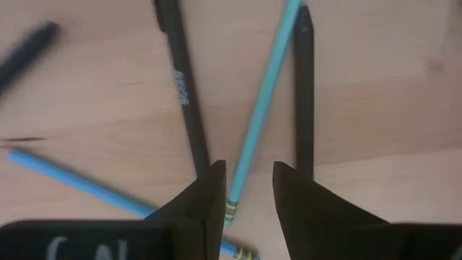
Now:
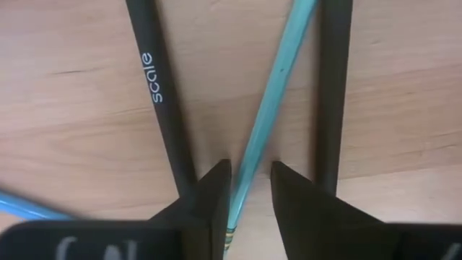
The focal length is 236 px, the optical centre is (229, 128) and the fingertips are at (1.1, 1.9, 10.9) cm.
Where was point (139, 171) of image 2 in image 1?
[169, 157]
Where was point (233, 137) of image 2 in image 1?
[235, 130]
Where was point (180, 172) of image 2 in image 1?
[198, 158]
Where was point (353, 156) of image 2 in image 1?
[324, 147]
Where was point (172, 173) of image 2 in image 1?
[193, 159]
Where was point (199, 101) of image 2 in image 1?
[212, 104]
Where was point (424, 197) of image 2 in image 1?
[383, 181]
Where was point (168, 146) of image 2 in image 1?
[190, 138]
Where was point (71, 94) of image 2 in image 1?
[126, 99]
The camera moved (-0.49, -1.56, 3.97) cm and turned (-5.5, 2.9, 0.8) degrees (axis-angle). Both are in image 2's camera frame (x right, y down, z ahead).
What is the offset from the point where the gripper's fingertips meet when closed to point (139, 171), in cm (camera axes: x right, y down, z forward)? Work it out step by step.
In image 1: (169, 157)
Lens distortion: small
Corrected for the turn = (169, 157) rotated by (5.5, -2.9, -0.8) degrees = (157, 135)
Disparity in y = 135 − 171 = -36 px
Pixels from centre = 135 − 128 = 7 px
Depth = (focal length × move down − pixels from centre × move ahead) / disparity = (236 × (-1.56) − 7 × 3.97) / (-36) = (-368.16 − 27.79) / (-36) = -395.95 / (-36) = 11.0 cm
Right of the camera = (x − centre x) × depth / focal length = (139 − 229) × 11.0 / 236 = -4.2 cm
Down from the camera = (y − centre y) × depth / focal length = (171 − 128) × 11.0 / 236 = 2.0 cm
Offset = (right, down, depth) − fingertips = (-4.2, 2.0, 11.0) − (1.1, 1.9, 10.9) = (-5.3, 0.1, 0.1) cm
Between the fingers? no
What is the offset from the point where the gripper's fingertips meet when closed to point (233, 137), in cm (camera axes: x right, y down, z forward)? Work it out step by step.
In image 1: (235, 130)
Lens distortion: small
Corrected for the turn = (235, 130) rotated by (5.5, -2.9, -0.8) degrees = (223, 107)
Disparity in y = 107 − 137 = -30 px
Pixels from centre = 107 − 128 = -21 px
Depth = (focal length × move down − pixels from centre × move ahead) / disparity = (236 × (-1.56) − (-21) × 3.97) / (-30) = (-368.16 − (-83.37)) / (-30) = -284.79 / (-30) = 9.5 cm
Right of the camera = (x − centre x) × depth / focal length = (233 − 229) × 9.5 / 236 = 0.2 cm
Down from the camera = (y − centre y) × depth / focal length = (137 − 128) × 9.5 / 236 = 0.4 cm
Offset = (right, down, depth) − fingertips = (0.2, 0.4, 9.5) − (1.1, 1.9, 10.9) = (-0.9, -1.5, -1.4) cm
Between the fingers? no
